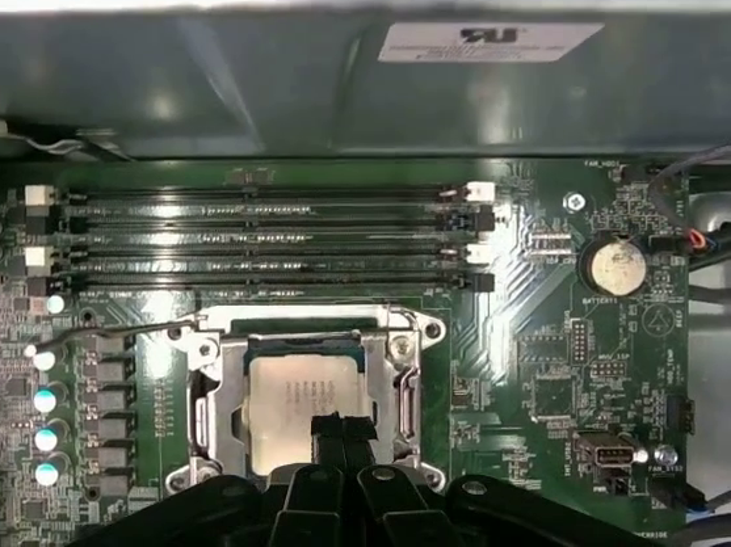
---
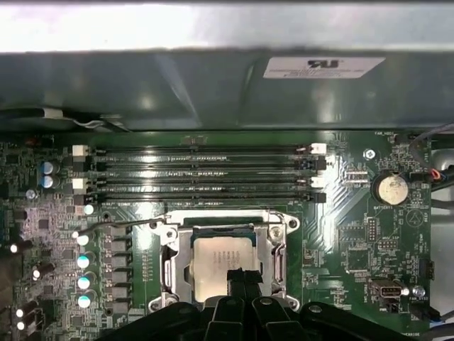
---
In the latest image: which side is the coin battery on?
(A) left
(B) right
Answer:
(B)
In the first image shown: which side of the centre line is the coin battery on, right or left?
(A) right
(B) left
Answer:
(A)
